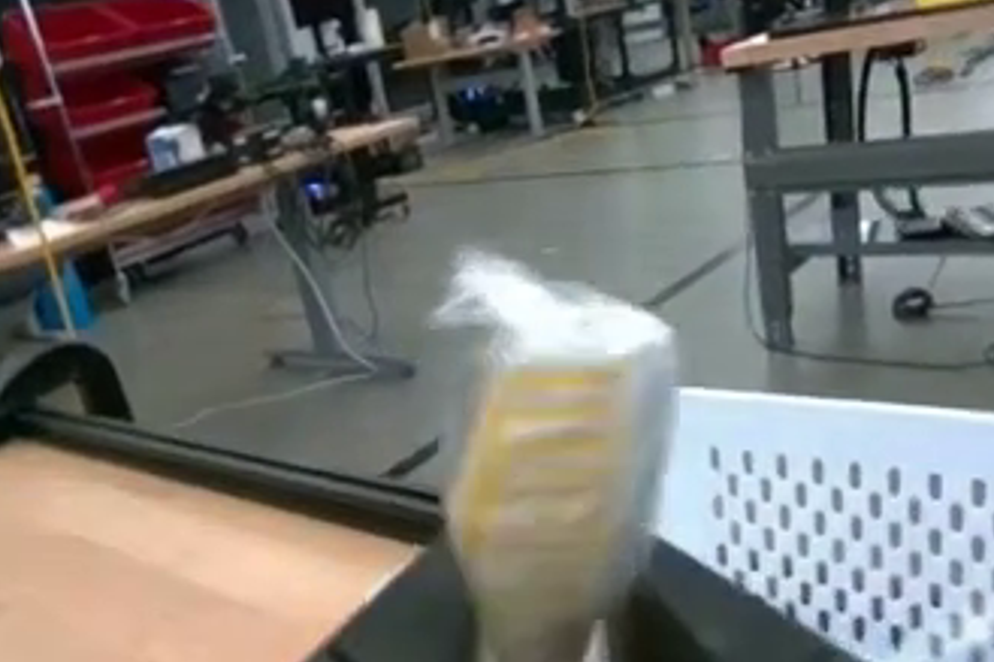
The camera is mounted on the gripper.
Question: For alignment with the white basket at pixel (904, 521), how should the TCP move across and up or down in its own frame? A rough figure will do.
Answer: The in-plane displacement from the gripper axis to the white basket at pixel (904, 521) amounts to 120 mm to the right and 75 mm down.

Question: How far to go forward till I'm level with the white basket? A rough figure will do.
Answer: Projected onto the approach axis, the distance from the fingertips to the white basket comes to 150 mm.

